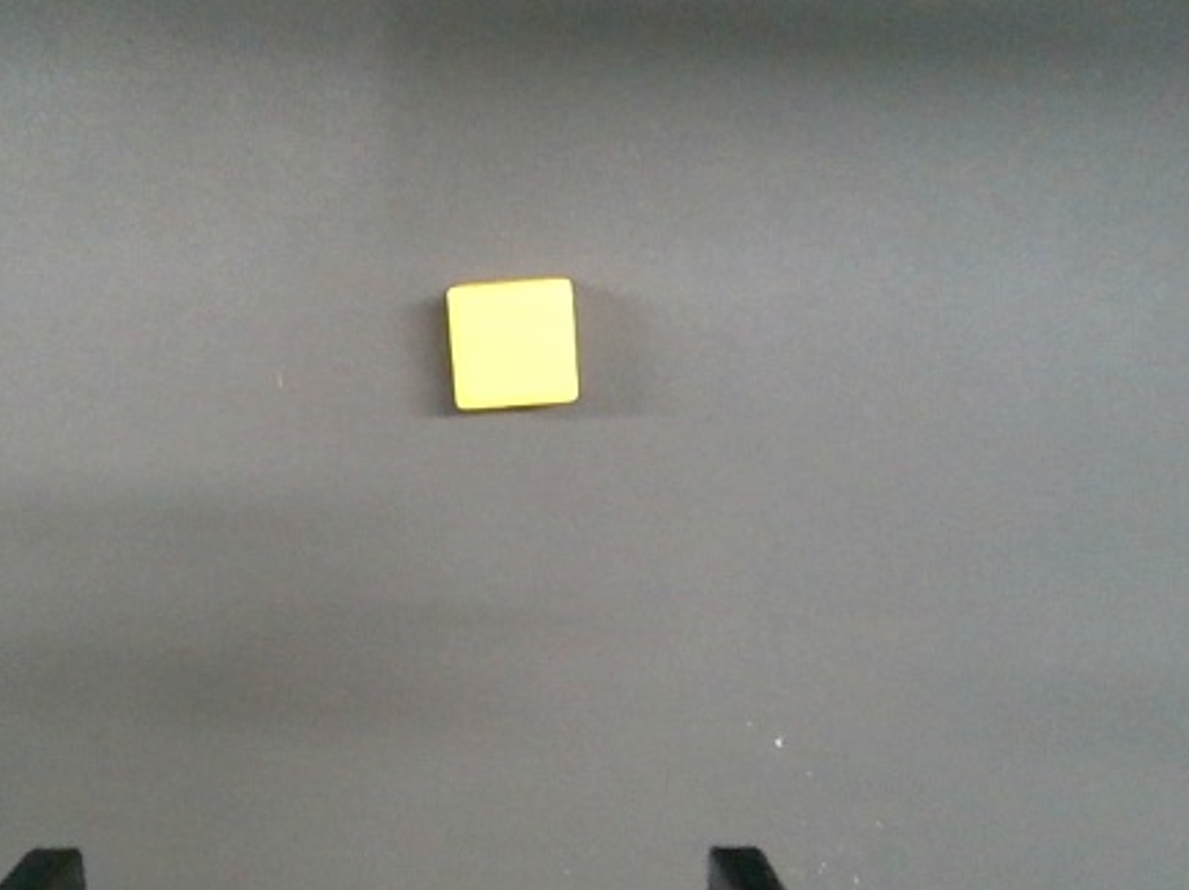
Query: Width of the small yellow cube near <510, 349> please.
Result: approx. 5.1 cm
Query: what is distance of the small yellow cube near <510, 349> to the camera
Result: approx. 43.2 cm
